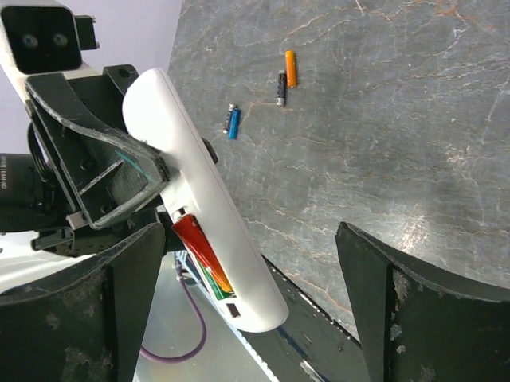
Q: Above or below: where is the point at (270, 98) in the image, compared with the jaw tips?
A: In the image, the point at (270, 98) is above the jaw tips.
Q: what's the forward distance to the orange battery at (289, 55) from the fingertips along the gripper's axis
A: That'd be 0.27m.
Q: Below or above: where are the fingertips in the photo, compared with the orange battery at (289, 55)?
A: In the photo, the fingertips are below the orange battery at (289, 55).
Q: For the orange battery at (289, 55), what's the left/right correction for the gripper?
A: Probably 0.05m right.
